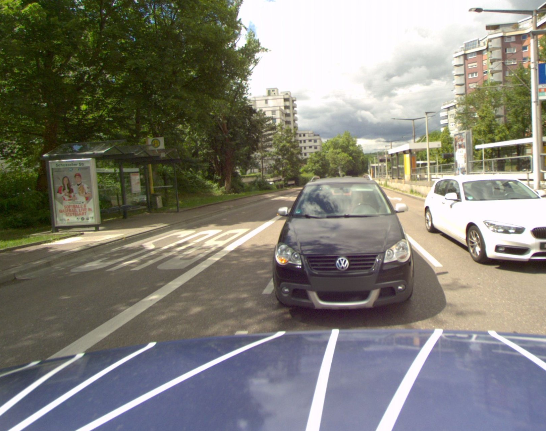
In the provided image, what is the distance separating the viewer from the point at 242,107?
30.1 m

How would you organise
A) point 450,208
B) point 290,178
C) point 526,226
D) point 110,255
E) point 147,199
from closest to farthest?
1. point 526,226
2. point 450,208
3. point 110,255
4. point 147,199
5. point 290,178

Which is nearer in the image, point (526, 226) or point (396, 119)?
point (526, 226)

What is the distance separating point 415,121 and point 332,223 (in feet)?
141

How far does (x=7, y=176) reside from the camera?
1812cm

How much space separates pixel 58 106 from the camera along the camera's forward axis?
1314 cm

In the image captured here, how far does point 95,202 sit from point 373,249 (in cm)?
963

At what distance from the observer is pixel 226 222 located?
12.6 m

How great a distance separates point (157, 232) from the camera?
10357 millimetres

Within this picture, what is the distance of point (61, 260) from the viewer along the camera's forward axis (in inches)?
296

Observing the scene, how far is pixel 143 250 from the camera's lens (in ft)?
27.6

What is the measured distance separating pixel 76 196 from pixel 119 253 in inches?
133

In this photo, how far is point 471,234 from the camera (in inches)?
178

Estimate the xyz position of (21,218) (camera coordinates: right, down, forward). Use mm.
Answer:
(-8694, -34, 13214)

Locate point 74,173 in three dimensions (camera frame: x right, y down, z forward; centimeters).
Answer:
(-566, -135, 1041)

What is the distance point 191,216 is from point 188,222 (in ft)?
6.47

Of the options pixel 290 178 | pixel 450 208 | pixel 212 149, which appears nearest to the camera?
pixel 450 208

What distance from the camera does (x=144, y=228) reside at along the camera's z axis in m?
11.4

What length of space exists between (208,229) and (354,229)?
801 cm

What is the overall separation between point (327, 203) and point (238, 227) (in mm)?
6203

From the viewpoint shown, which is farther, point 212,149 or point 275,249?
point 212,149

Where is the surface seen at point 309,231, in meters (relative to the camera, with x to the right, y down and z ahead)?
(0.50, 0.20, 3.97)

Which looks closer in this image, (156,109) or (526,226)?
(526,226)
